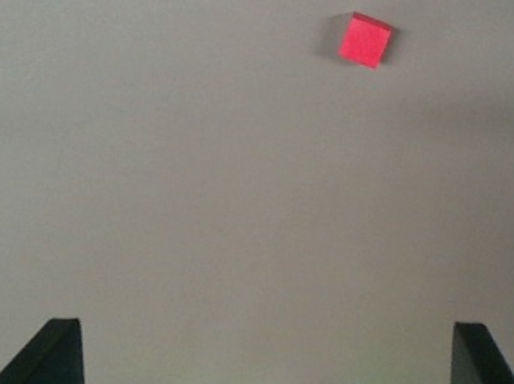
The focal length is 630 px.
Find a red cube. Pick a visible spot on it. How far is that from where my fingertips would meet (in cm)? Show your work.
Where the fingertips would meet: pixel (268, 362), depth: about 16.4 cm
Red cube: pixel (365, 38), depth: about 53.8 cm
Ahead = object depth - fingertip depth = 53.8 - 16.4 = 37.4 cm
Right of the fingertips: about 5.9 cm
Down from the fingertips: about -13.7 cm
Straight-line distance = sqrt(ahead^2 + right^2 + down^2) = sqrt(37.4^2 + 5.9^2 + (-13.7)^2) = 40.3 cm
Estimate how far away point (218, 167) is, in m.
0.622
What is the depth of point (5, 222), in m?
0.666
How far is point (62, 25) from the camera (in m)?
0.591
